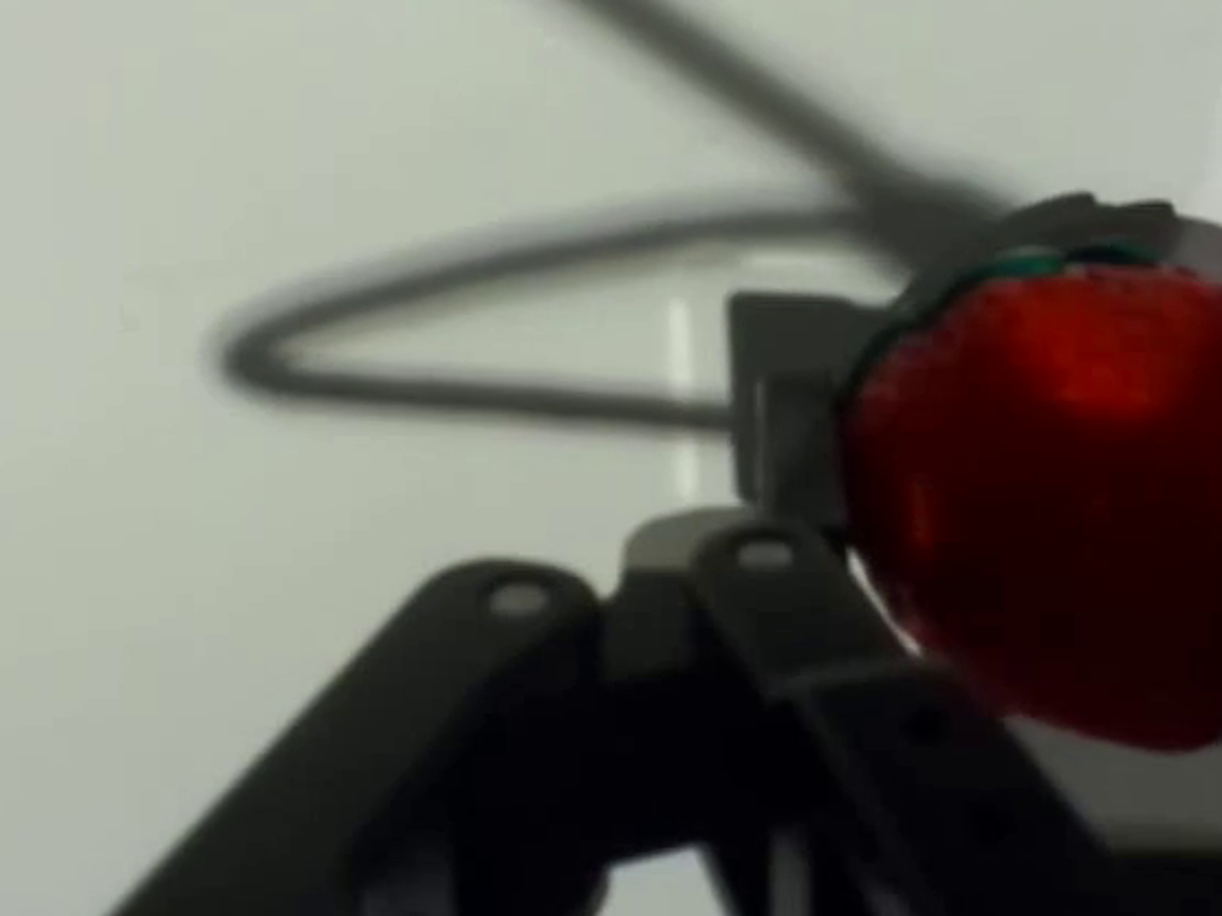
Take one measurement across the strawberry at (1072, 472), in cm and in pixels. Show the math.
Real size ≈ 4.3 cm
Edges: (1045, 722), (1096, 262)
Size in the image = sqrt((1096 - 1045)^2 + (722 - 262)^2) = 463 px
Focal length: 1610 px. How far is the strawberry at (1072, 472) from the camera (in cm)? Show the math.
Depth = focal length * real size / size in the image = 1610 * 4.3 / 463 = 15.0 cm
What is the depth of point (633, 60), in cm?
17.5
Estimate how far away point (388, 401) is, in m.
0.20
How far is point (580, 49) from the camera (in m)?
0.17
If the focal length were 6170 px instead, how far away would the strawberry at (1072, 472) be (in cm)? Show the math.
Depth = focal length * real size / size in the image = 6170 * 4.3 / 463 = 57.3 cm
